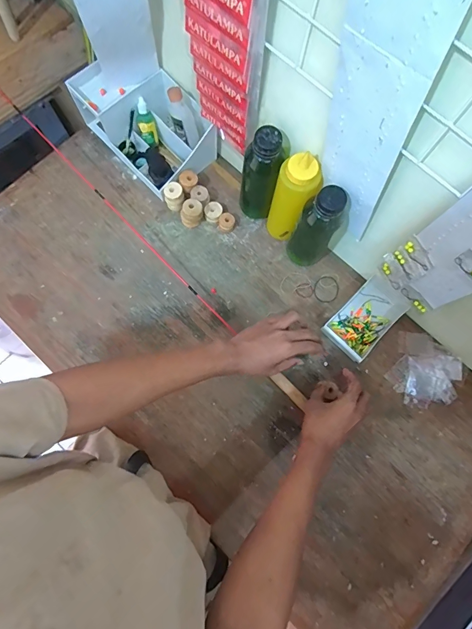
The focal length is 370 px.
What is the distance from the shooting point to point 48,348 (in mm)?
638

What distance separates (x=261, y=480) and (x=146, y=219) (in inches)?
19.69

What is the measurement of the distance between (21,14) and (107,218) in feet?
1.301

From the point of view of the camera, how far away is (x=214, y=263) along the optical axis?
667 mm

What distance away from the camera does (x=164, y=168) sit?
0.633 metres

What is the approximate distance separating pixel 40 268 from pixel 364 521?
69.2 cm

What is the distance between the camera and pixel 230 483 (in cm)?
58.5

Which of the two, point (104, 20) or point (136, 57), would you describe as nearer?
point (104, 20)

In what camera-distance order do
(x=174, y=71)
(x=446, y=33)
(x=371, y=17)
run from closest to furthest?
(x=446, y=33) → (x=371, y=17) → (x=174, y=71)

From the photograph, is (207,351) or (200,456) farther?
(200,456)

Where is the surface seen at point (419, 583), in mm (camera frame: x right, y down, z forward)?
(281, 413, 563)

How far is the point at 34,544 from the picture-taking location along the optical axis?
0.777ft

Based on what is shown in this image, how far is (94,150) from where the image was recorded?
70.4 centimetres

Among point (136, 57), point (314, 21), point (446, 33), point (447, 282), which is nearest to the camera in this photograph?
point (446, 33)

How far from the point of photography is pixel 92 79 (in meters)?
0.646

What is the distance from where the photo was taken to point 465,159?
14.22 inches

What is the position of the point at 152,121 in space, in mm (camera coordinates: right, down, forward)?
(-152, -350, 663)

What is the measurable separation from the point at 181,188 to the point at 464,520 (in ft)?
2.367

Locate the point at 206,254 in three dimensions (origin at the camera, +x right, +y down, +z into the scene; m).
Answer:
(-0.054, -0.109, 0.669)

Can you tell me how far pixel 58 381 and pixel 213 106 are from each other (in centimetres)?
46.0

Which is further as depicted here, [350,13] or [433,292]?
[433,292]

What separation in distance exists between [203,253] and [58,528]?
48.7cm

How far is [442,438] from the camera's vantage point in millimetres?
608
